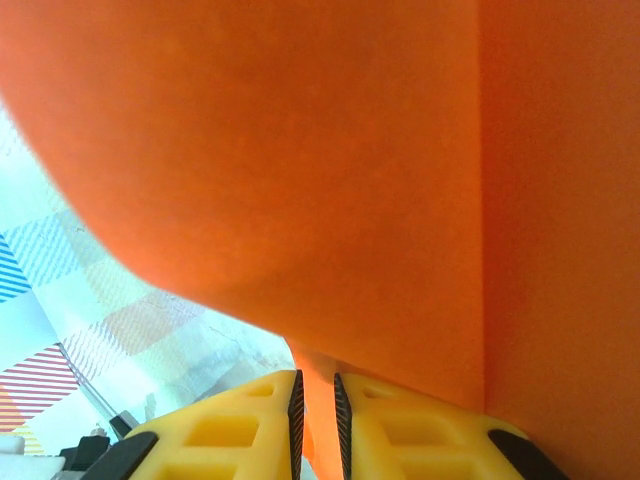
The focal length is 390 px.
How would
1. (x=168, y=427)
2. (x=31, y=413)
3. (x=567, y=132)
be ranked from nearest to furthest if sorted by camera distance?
(x=567, y=132), (x=168, y=427), (x=31, y=413)

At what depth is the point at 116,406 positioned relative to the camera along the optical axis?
408 mm

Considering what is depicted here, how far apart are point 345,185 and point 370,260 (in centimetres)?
1.4

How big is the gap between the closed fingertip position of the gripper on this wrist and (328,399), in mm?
9

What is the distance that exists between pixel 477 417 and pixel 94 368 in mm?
426

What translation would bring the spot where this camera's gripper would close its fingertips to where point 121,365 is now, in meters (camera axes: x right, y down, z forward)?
(-0.142, 0.055, 0.190)

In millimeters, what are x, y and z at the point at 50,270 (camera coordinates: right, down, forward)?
(-221, 24, 326)

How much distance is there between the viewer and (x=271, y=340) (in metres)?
0.111

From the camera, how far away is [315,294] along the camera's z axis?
0.275 ft

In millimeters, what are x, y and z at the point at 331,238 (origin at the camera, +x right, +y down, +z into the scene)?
(3, -1, 74)

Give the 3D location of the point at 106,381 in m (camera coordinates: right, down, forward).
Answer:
(-0.203, 0.136, 0.378)

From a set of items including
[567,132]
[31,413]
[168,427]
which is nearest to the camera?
[567,132]

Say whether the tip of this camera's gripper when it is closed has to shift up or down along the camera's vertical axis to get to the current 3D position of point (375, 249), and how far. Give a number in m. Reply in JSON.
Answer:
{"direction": "up", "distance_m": 0.034}

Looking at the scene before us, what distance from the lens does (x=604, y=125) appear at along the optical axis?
0.040 metres

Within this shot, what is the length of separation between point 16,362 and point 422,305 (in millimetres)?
644

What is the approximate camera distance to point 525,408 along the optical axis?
61 mm

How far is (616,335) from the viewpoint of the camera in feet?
0.156

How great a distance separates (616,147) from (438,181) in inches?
0.82

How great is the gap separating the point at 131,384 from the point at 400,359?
27.9 cm

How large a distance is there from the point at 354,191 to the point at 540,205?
1.11 inches

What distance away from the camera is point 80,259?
23.2 centimetres

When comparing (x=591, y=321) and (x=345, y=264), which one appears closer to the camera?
(x=591, y=321)

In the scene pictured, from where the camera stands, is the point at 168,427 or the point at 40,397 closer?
the point at 168,427

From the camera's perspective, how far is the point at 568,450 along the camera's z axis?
5.9cm

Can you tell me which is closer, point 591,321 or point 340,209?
point 591,321

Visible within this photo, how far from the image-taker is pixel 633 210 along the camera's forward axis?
0.136ft

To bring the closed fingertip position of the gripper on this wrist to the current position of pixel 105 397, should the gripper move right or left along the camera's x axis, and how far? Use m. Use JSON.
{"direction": "left", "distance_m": 0.236}
